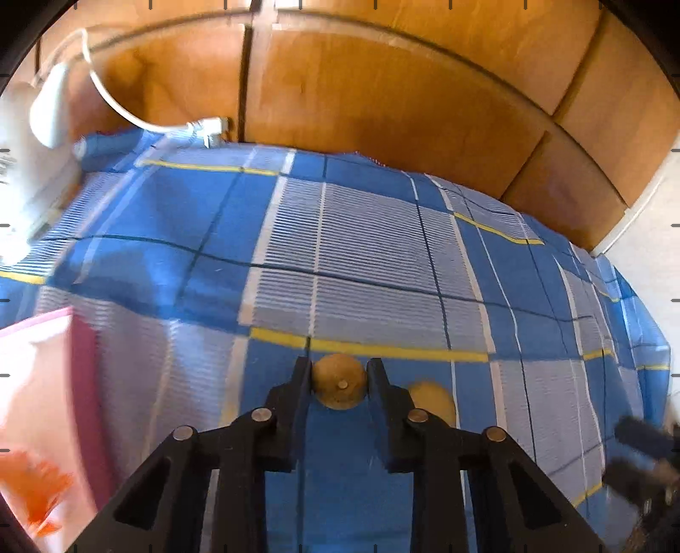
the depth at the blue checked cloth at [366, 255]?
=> 18.8 centimetres
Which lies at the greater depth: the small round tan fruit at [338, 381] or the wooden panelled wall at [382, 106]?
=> the wooden panelled wall
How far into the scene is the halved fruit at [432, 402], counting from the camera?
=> 11.6 centimetres
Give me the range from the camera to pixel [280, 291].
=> 15.6 centimetres
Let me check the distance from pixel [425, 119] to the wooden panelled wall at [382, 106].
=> 5.3 centimetres
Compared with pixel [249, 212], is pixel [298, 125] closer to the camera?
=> no
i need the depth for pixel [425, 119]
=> 24.2 centimetres
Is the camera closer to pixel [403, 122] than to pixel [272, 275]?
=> no
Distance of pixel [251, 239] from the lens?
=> 17.2 centimetres
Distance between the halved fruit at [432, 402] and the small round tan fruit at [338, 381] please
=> 5.0 centimetres
